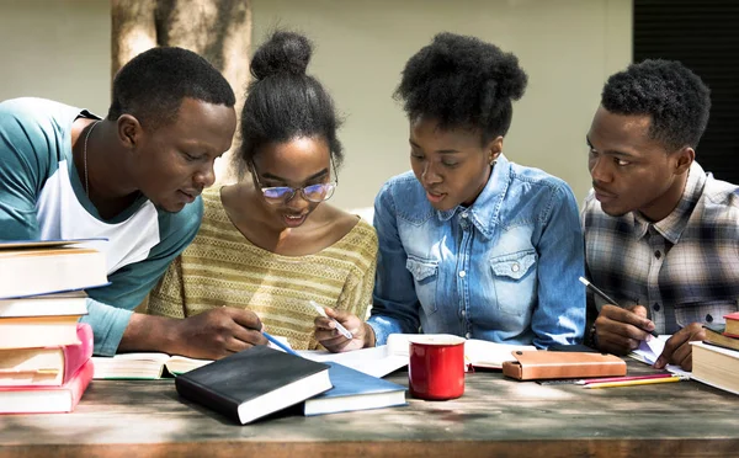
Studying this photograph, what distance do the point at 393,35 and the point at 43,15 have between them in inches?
98.5

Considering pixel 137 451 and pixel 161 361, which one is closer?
pixel 137 451

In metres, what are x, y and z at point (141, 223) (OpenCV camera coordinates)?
(-0.70, -0.02, 2.92)

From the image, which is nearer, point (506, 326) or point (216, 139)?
point (216, 139)

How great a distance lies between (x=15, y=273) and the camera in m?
2.09

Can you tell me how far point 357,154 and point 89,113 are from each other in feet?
13.7

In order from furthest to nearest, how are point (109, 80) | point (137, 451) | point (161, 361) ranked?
point (109, 80)
point (161, 361)
point (137, 451)

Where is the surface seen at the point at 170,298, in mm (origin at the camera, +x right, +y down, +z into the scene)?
(-681, 238, 3258)

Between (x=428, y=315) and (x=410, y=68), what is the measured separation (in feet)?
2.80

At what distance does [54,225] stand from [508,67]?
4.99ft

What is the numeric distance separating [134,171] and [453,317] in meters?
1.18

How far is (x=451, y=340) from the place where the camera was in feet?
7.56

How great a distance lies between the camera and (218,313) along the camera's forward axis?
8.66 feet

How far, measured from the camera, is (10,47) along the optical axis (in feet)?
22.3

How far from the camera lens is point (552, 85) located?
7.11 meters

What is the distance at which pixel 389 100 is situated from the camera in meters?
7.02

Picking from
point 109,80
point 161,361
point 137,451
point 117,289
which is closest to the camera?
point 137,451

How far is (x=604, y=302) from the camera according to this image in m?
3.37

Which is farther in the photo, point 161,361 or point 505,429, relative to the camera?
point 161,361

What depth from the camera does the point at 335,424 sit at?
6.58ft

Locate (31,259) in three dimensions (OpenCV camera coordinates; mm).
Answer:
(-746, 67, 2098)

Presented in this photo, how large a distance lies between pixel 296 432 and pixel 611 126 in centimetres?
170

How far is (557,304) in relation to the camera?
3086 mm
